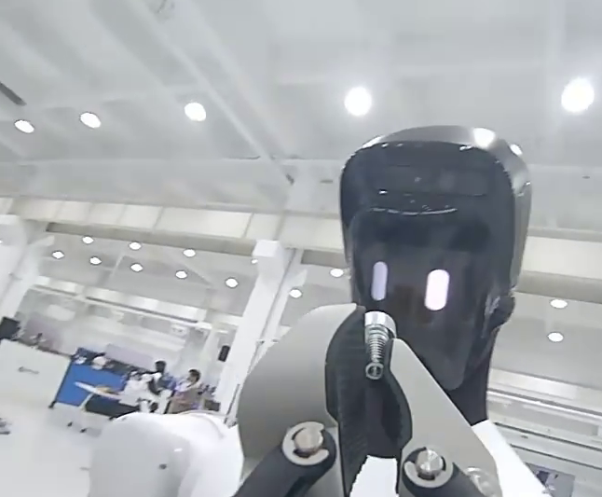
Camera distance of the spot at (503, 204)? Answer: It's roughly 325 mm from the lens.
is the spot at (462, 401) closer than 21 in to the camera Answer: yes
